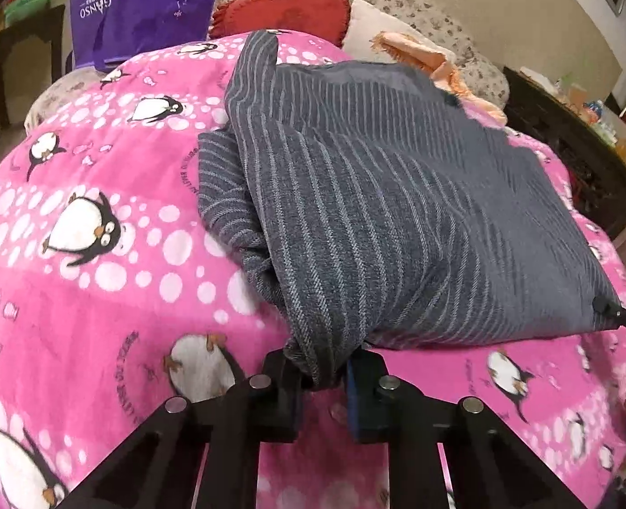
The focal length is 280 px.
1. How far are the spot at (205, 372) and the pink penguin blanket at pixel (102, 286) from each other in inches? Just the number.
2.7
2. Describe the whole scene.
A gripper with two black jaws is at the bottom of the view, at the edge of a grey striped cloth lying on a pink cover printed with penguins and pale dots. Behind it are a red cushion, a purple bag and some patterned fabric. Dark furniture with small items on it stands at the right.
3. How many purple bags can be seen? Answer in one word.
One
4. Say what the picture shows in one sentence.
The picture shows a black gripper at the edge of a grey striped piece of fabric on a pink penguin-print cover.
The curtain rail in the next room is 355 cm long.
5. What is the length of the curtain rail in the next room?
The curtain rail is 355 cm long.
